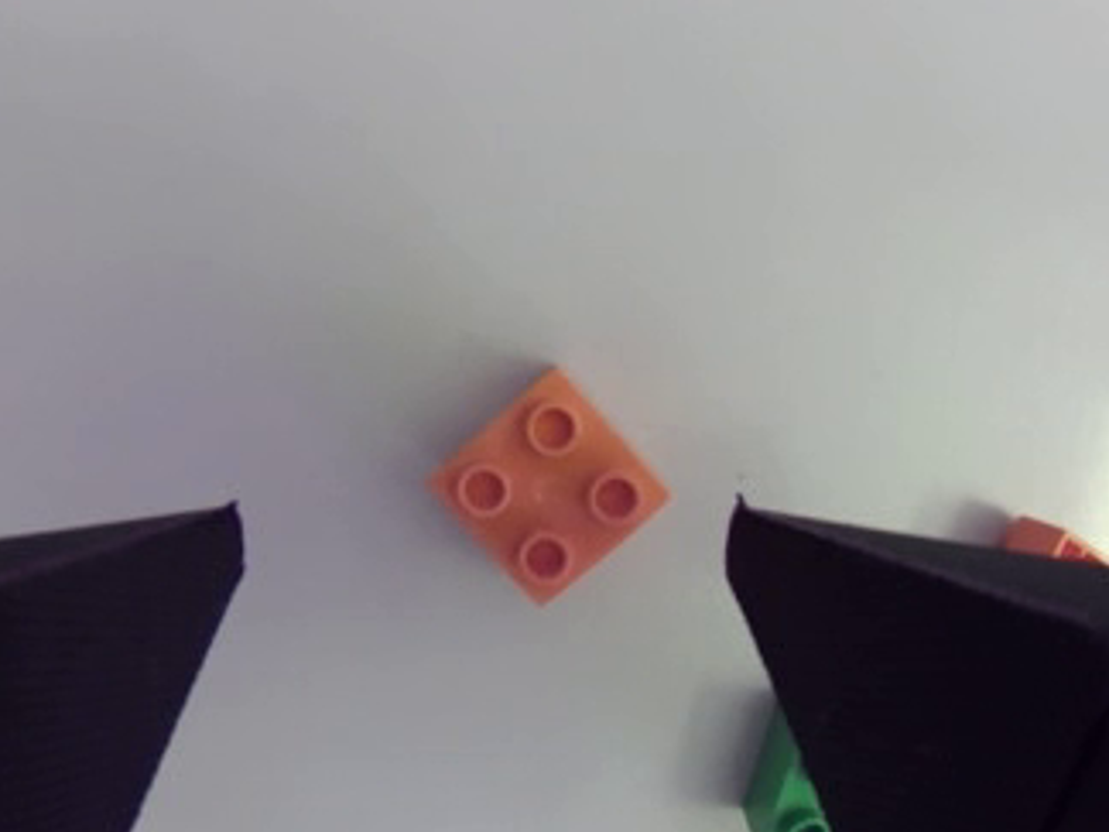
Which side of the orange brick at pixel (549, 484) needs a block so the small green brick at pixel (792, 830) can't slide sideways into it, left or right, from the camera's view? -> Right
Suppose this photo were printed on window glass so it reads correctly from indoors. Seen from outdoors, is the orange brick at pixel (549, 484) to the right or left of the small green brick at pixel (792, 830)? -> Right
